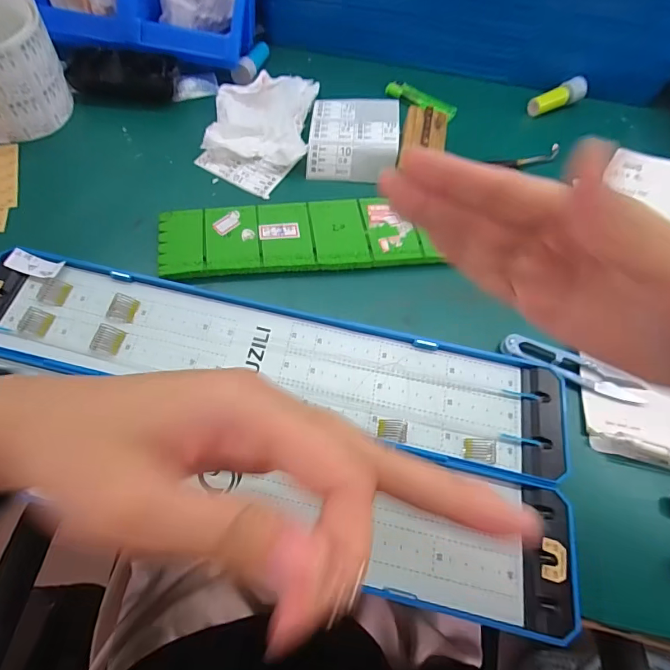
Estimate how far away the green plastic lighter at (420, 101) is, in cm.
46.4
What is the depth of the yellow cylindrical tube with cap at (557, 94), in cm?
46.5
